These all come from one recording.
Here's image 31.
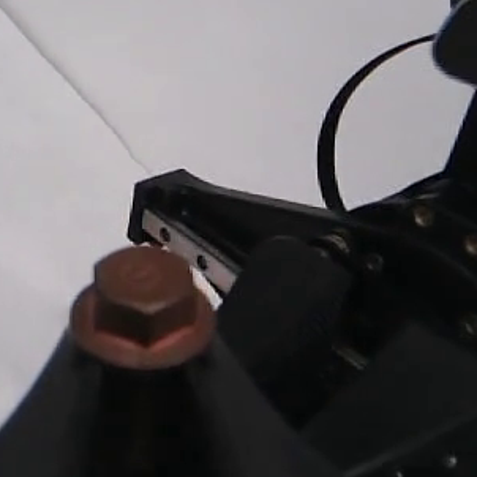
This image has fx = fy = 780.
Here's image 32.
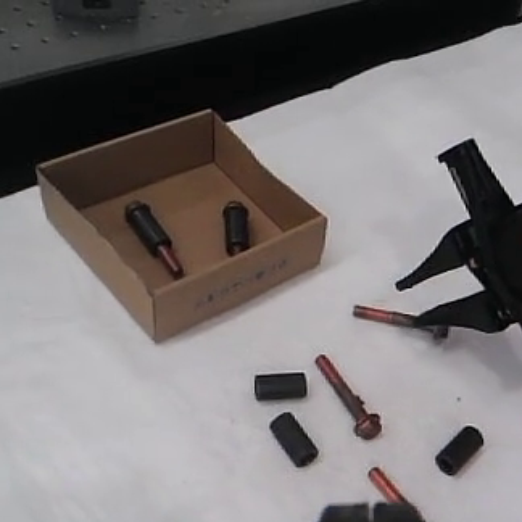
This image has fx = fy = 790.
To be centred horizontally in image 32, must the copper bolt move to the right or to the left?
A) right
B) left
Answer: B) left
